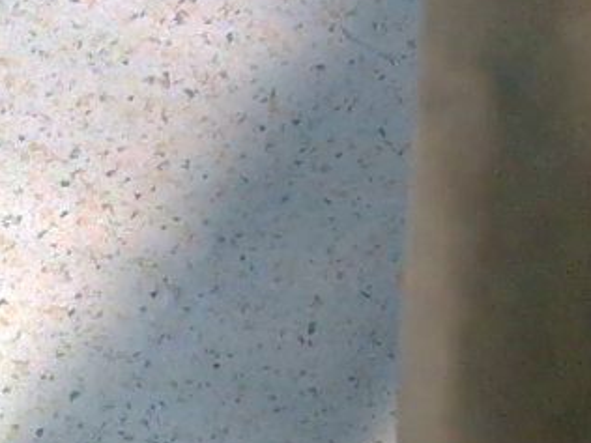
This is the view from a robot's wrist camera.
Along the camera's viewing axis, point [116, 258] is 29.2 centimeters out.
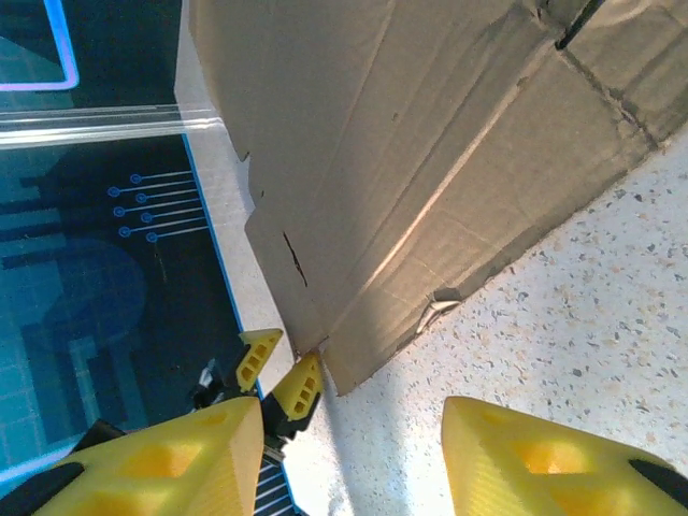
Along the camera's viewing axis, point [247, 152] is 44.2 centimeters out.
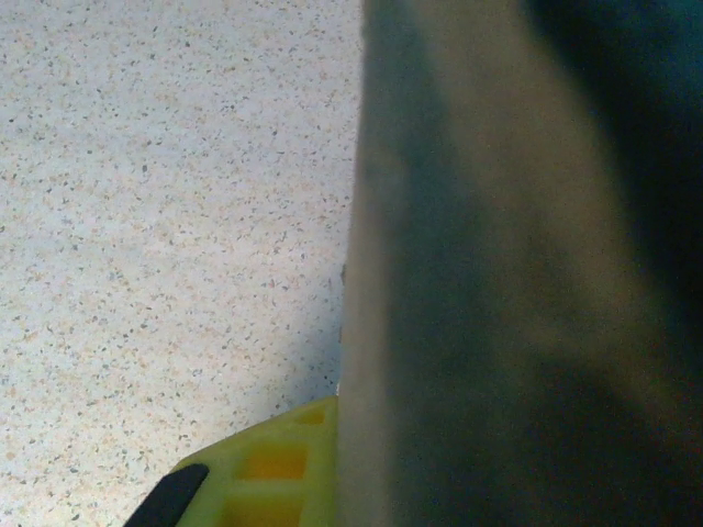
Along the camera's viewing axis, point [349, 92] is 33.9 centimeters out.
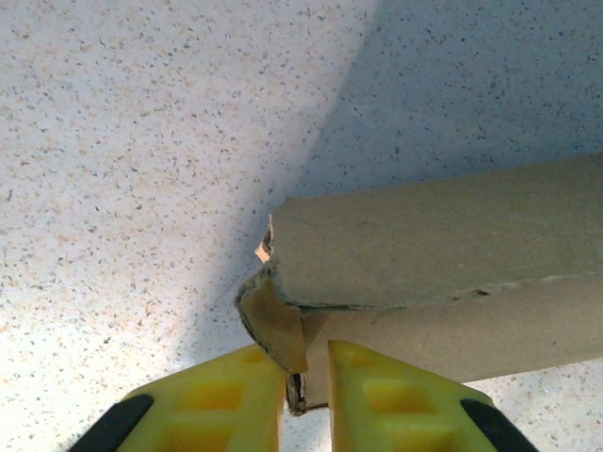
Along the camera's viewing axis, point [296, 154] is 25.9 centimeters out.
